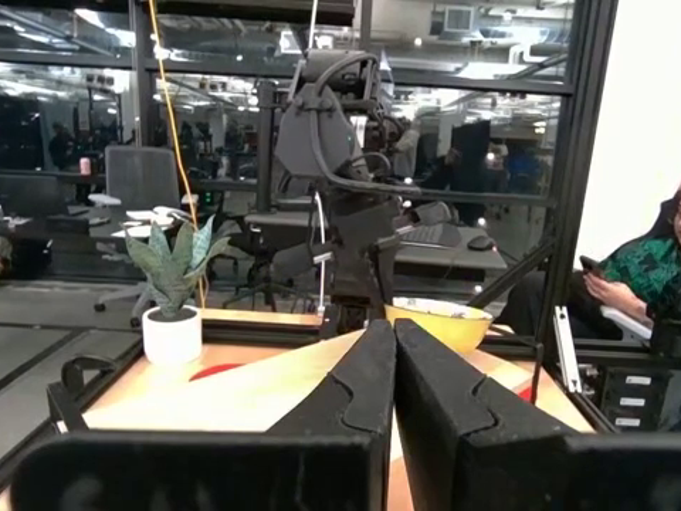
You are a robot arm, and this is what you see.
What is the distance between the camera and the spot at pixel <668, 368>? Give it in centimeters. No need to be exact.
I'd say 84 cm.
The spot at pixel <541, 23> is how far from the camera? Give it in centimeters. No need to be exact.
Maybe 352 cm.
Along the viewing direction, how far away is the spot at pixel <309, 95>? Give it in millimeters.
403 mm from the camera.
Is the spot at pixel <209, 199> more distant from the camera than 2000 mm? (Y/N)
Y
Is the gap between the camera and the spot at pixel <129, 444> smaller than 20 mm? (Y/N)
N
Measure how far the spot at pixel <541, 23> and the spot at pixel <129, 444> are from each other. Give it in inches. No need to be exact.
They're about 167 in apart.
